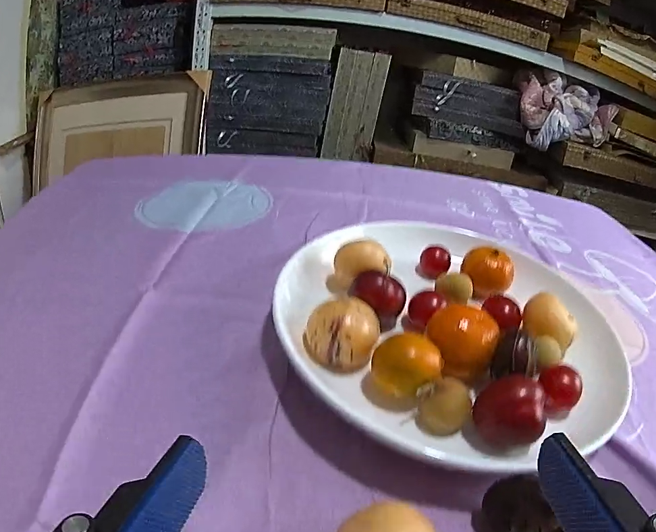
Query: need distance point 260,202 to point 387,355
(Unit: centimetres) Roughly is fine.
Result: about 32 cm
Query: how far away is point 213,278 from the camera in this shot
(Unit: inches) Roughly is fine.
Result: about 14 in
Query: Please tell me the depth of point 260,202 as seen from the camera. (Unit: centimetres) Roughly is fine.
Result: about 49 cm
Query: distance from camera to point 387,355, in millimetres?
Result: about 222 mm
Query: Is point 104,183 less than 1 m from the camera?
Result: yes
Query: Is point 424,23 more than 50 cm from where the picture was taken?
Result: yes
